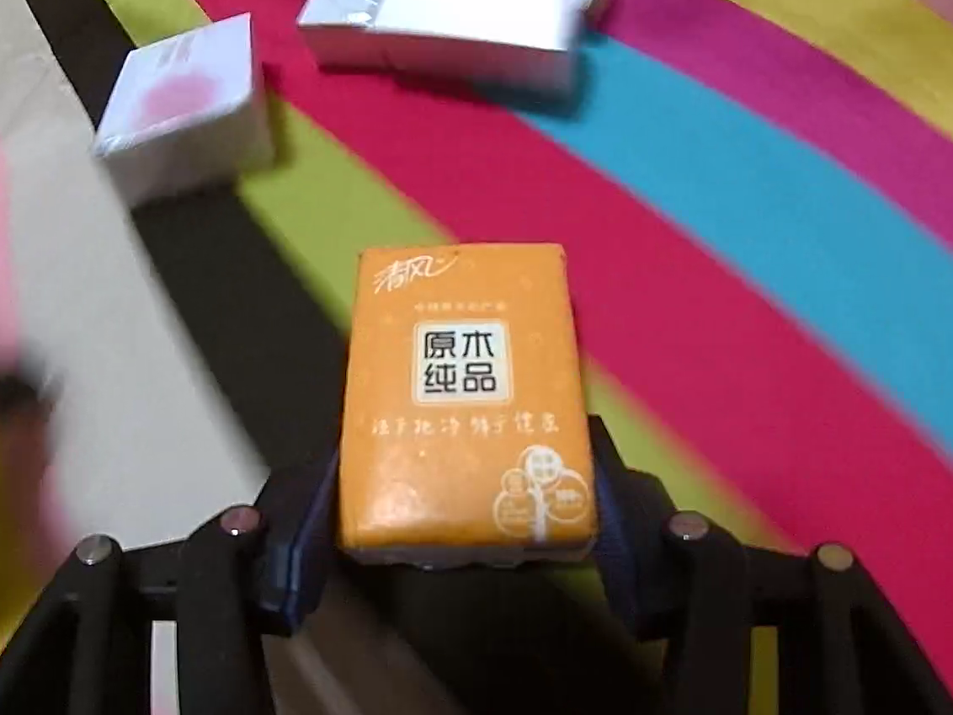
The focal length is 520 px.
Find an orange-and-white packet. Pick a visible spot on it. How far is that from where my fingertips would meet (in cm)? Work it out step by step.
Where the fingertips would meet: at (470, 438), depth ≈ 12.9 cm
Orange-and-white packet: at (466, 443), depth ≈ 9.4 cm
Forward = object depth − fingertip depth = 9.4 − 12.9 = -3.5 cm
Right of the fingertips ≈ -0.1 cm
Down from the fingertips ≈ -0.9 cm
Distance = √(forward² + right² + down²) = √((-3.5)² + (-0.1)² + (-0.9)²) = 3.6 cm
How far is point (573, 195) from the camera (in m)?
0.158
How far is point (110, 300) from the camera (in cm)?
13.3
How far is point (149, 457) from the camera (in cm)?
10.6
